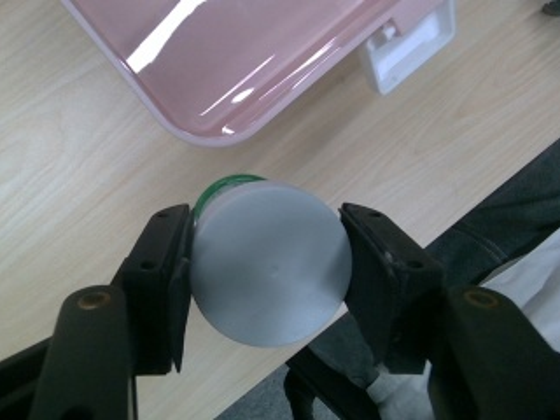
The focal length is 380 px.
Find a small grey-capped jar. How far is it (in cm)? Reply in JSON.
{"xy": [266, 263], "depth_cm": 9.1}
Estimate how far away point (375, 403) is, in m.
0.433
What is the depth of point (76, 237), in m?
0.262
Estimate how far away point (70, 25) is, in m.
0.238
